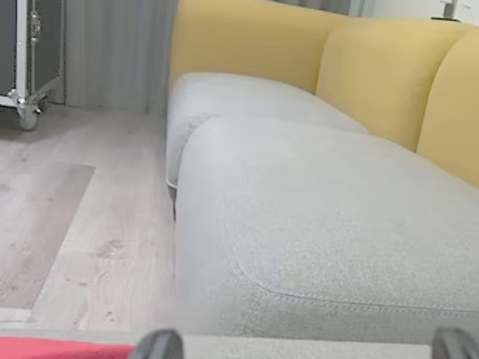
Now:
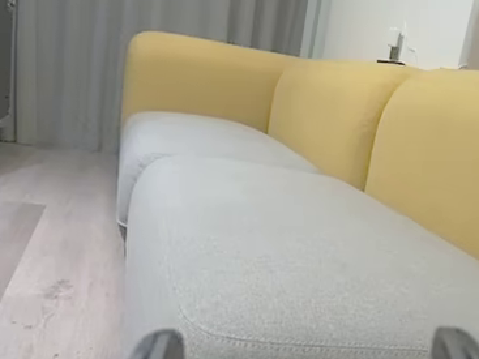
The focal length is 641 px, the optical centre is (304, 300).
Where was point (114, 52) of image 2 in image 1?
[162, 12]
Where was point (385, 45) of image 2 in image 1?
[440, 1]
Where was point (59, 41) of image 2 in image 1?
[107, 1]
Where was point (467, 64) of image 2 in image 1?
out of view
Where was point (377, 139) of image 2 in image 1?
[431, 98]
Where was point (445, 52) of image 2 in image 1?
out of view
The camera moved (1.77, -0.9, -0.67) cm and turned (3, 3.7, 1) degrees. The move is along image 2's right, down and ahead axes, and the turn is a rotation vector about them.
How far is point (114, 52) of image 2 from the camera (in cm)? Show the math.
In image 1: (162, 12)
Lens distortion: small
Corrected for the turn = (162, 12) rotated by (-3, -3.7, -1) degrees = (117, 50)
Shift in x = 117 − 114 = 3 px, too small to triangulate
Depth by eye ≈ 332.7 cm
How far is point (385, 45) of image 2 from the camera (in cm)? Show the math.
In image 1: (440, 1)
Lens distortion: small
Corrected for the turn = (440, 1) rotated by (-3, -3.7, -1) degrees = (390, 42)
Shift in x = 390 − 385 = 5 px, too small to triangulate
Depth by eye ≈ 244.6 cm
